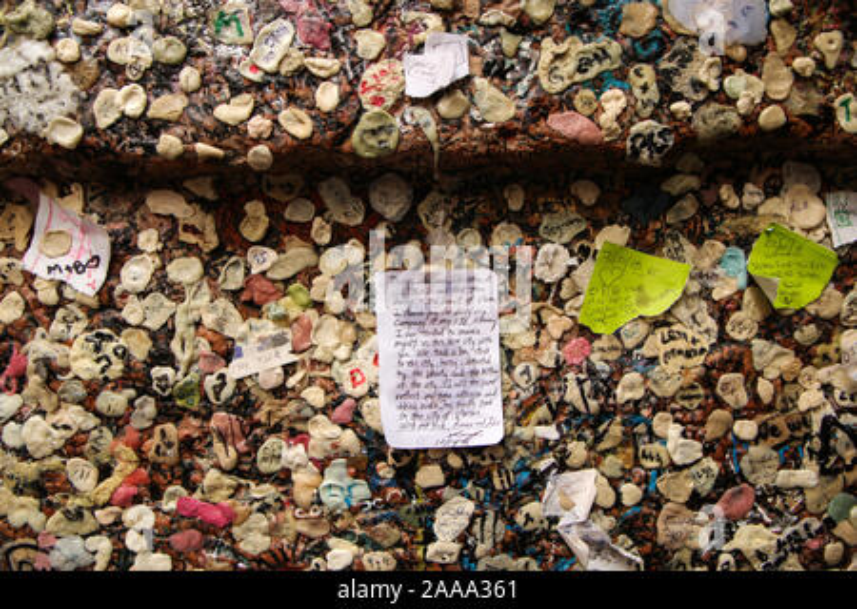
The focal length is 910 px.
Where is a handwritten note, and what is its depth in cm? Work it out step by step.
Location: (438, 358)
Edge pixels: (433, 273), (444, 446)
Size in pixels = √((444 − 433)² + (446 − 273)²) = 173 px
True size ≈ 13.9 cm
Depth = focal length × true size / size in pixels = 910 × 13.9 / 173 = 73.1 cm
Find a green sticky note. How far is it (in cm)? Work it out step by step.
Location: (629, 288)
Edge pixels: (581, 309), (688, 265)
Size in pixels = √((688 − 581)² + (309 − 265)²) = 116 px
True size ≈ 9.2 cm
Depth = focal length × true size / size in pixels = 910 × 9.2 / 116 = 72.2 cm
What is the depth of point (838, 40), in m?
0.68
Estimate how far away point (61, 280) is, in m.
0.72
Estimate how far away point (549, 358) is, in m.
0.73
